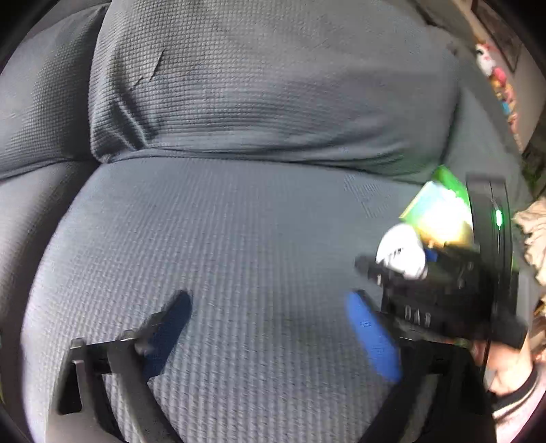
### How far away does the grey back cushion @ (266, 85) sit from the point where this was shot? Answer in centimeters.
Around 19.7 centimeters.

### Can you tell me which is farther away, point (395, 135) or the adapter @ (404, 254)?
Probably point (395, 135).

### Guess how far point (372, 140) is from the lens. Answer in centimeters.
The camera is 25.4 centimeters from point (372, 140).

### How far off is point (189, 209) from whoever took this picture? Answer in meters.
It's 0.199 meters away.

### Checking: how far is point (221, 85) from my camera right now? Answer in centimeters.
Estimated at 19.5 centimeters.

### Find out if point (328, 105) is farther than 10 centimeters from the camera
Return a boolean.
True

